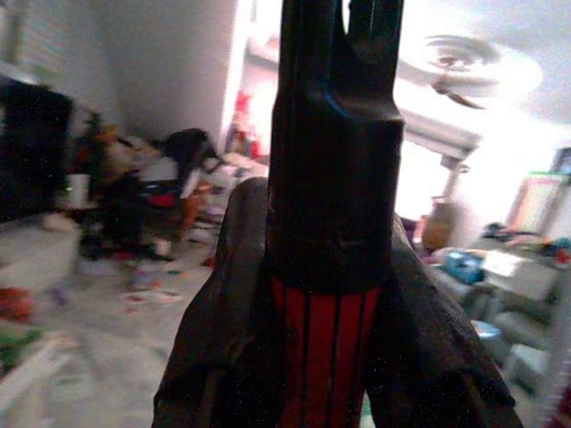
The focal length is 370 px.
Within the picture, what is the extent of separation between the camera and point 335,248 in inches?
2.42

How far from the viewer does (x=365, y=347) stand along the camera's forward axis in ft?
0.210

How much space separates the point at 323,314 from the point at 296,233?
1.5 centimetres

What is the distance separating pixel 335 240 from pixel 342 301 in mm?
11

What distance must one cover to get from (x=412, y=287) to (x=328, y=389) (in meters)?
0.025

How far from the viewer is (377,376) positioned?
62 mm

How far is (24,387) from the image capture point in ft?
2.881

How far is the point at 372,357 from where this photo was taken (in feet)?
0.208

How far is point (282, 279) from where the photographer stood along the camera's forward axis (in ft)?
0.207

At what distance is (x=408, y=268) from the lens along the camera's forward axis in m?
0.063

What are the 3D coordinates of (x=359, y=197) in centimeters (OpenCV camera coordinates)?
(1.2, -0.3, 6.1)

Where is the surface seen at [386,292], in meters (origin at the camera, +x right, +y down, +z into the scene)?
(0.018, 0.014, 0.064)

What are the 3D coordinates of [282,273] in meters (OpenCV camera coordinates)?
(-0.001, 0.010, 0.063)

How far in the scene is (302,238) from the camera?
6.1 centimetres

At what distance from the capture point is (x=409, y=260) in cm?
6.6
